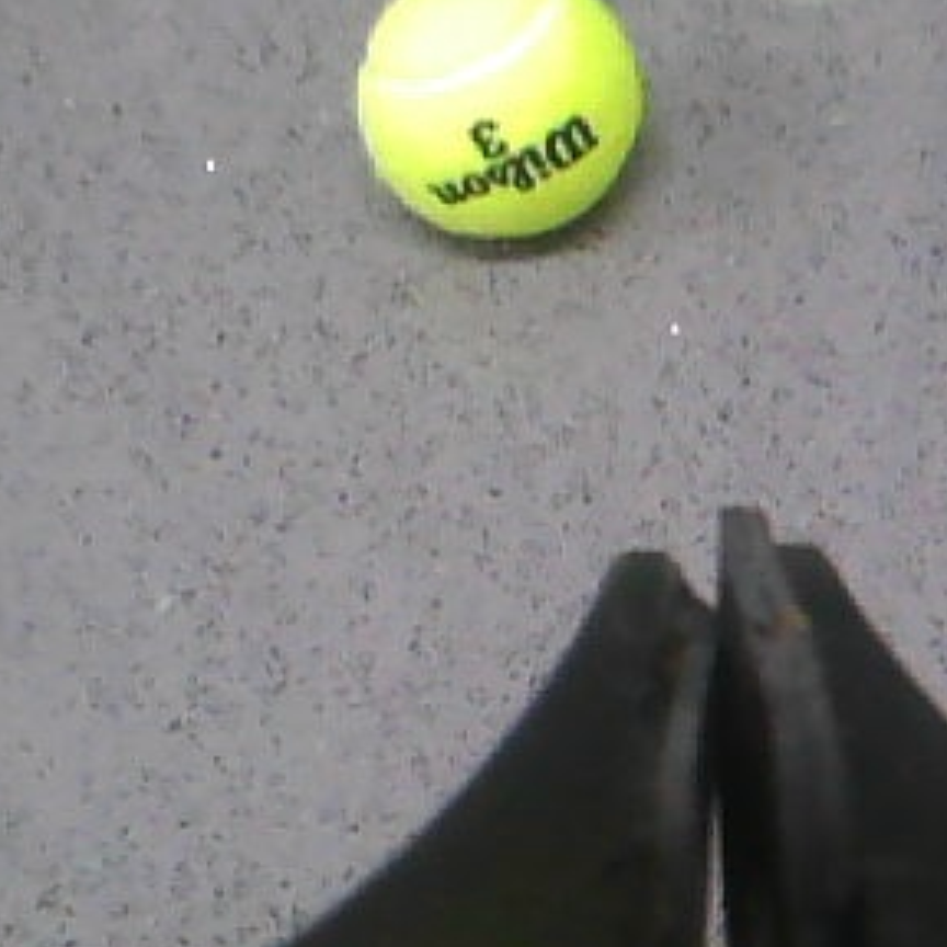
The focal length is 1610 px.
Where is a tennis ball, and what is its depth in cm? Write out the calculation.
Position in the image: (498, 80)
Opposite edges: (369, 35), (622, 162)
Size in the image = sqrt((622 - 369)**2 + (162 - 35)**2) = 283 px
Actual size ~ 6.6 cm
Depth = focal length * actual size / size in the image = 1610 * 6.6 / 283 = 37.5 cm
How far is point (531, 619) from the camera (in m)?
0.342
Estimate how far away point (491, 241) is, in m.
0.411
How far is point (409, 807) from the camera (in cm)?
31.7
